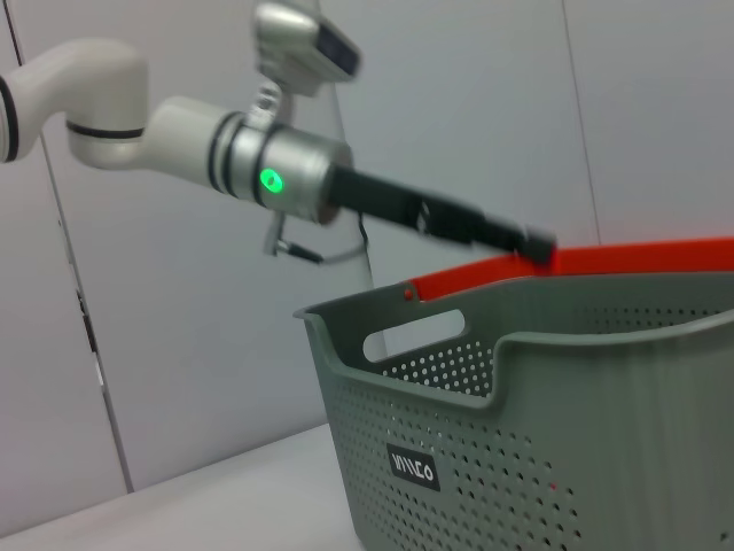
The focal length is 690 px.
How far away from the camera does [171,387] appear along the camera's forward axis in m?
0.837

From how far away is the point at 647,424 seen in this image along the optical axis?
0.288m

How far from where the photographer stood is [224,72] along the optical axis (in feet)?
2.844

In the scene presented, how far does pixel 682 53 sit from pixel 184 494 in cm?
64.5

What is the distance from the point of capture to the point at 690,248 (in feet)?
1.714

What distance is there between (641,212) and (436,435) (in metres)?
0.289

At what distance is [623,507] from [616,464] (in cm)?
2.0

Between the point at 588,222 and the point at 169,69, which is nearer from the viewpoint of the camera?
the point at 588,222

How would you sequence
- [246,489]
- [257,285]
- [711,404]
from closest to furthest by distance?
1. [711,404]
2. [246,489]
3. [257,285]

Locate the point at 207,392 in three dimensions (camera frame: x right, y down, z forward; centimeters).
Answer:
(-20.5, 13.9, 85.5)

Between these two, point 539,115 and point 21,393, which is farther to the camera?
point 21,393

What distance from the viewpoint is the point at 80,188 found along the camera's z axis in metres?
0.797

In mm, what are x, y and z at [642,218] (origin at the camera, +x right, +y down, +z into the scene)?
(220, -49, 572)

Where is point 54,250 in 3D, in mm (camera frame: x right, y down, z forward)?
(-357, -31, 784)

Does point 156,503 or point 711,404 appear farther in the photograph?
point 156,503

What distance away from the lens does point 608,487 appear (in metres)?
0.304

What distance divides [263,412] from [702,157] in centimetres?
59.3

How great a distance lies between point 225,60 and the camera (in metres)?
0.868

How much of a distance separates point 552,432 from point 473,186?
458 mm

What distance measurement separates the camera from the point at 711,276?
51.1cm

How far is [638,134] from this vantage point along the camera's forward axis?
557 millimetres

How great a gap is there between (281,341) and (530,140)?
41.7 cm

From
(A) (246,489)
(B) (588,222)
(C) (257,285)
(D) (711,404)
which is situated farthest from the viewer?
(C) (257,285)
